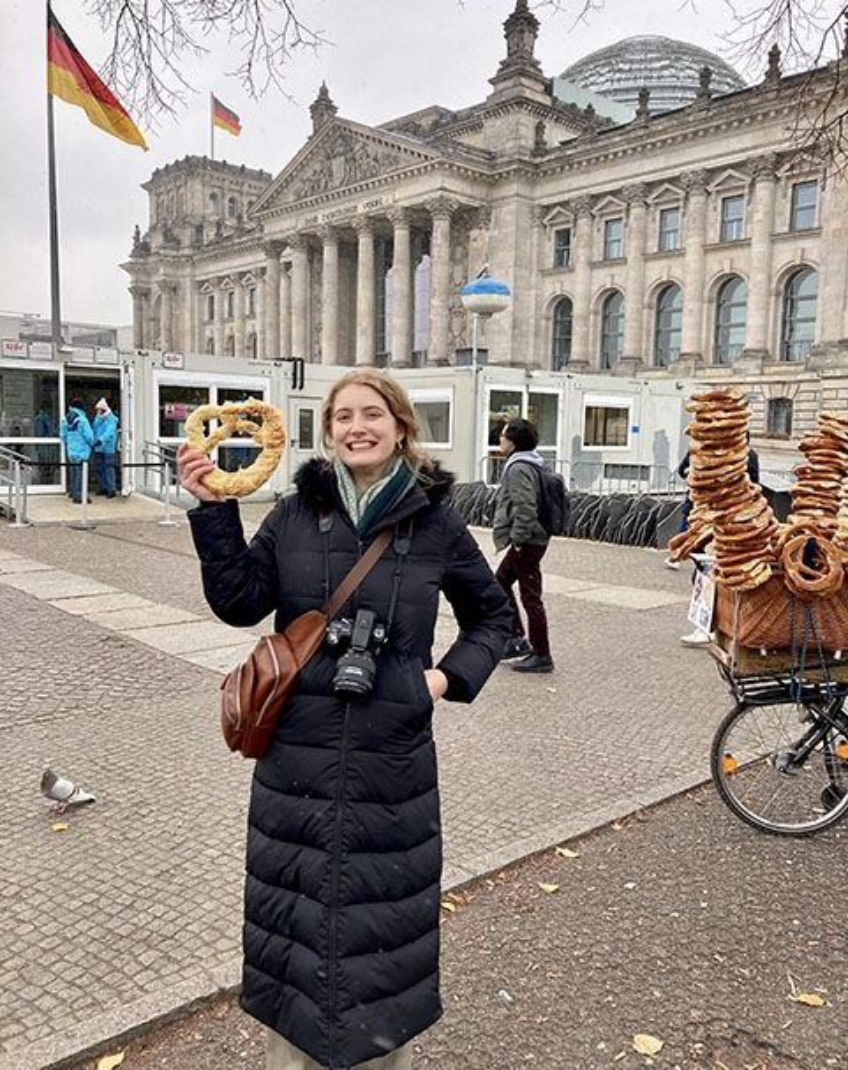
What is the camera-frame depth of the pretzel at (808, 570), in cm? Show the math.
Edges: (781, 566), (843, 566)
Real size across the view: about 28.6 cm
Size in the image = 843 - 781 = 62 px
Focal length: about 960 px
Distance = focal length * real size / size in the image = 960 * 28.6 / 62 = 442.8 cm
